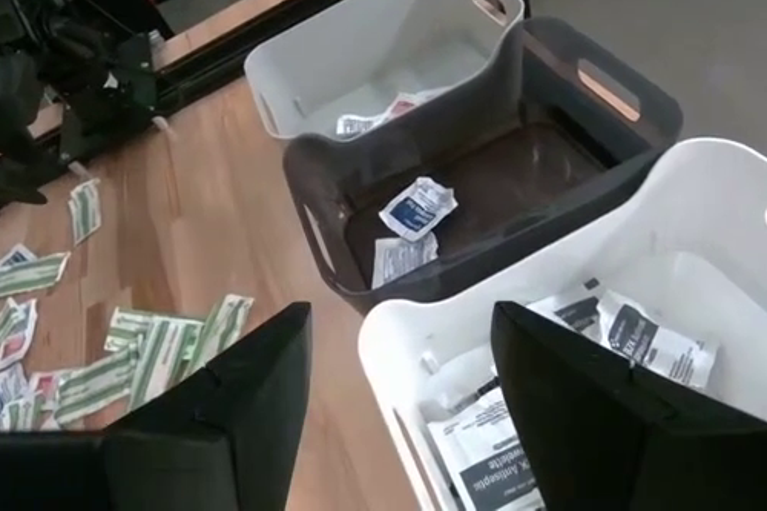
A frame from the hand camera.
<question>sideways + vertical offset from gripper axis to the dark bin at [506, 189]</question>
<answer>3.5 inches right / 1.4 inches down</answer>
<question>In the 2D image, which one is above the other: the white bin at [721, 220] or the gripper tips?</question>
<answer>the white bin at [721, 220]</answer>
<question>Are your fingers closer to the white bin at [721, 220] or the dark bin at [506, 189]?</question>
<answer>the white bin</answer>
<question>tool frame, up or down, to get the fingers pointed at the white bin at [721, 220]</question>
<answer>down</answer>
